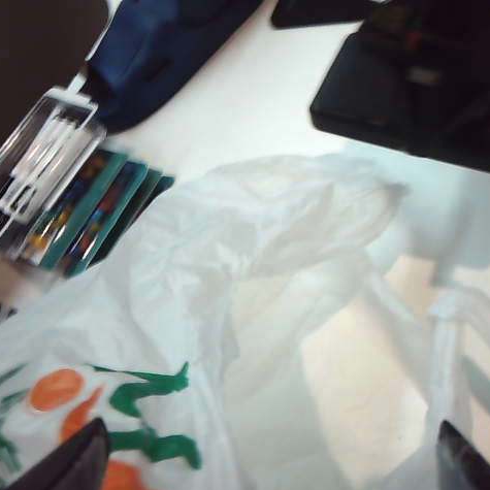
In the left-right direction, the bag near column 248, row 415 is displaced from the claw by 1.6 in to the left.
In the gripper's forward direction, the gap from the tips to the bag near column 248, row 415 measures 6.6 in.
